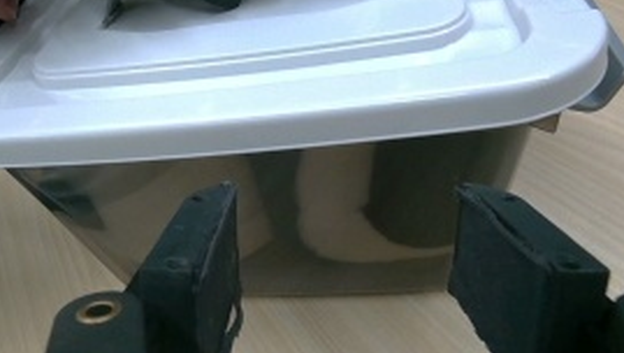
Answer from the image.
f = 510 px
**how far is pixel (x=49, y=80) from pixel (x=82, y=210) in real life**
Straight line: 5.3 centimetres.

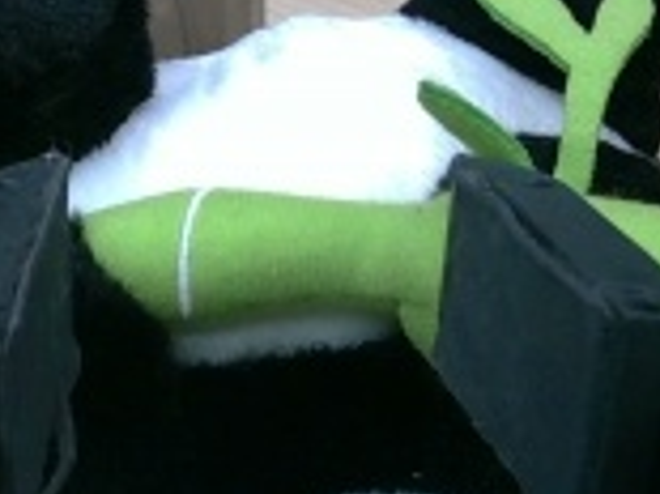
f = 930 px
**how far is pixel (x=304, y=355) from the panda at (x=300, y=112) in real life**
Straight line: 4.8 centimetres.

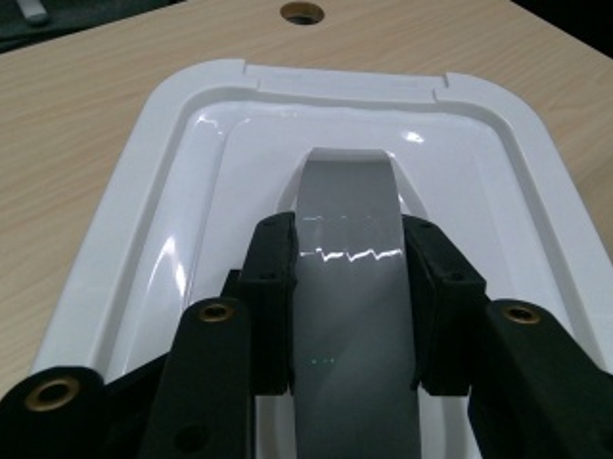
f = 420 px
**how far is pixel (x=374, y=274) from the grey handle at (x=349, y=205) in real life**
Straight line: 2.0 centimetres.

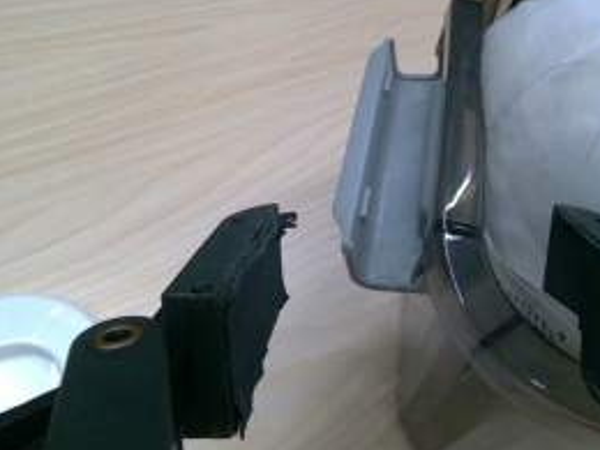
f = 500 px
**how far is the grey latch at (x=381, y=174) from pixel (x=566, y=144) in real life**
Straight line: 5.1 centimetres.

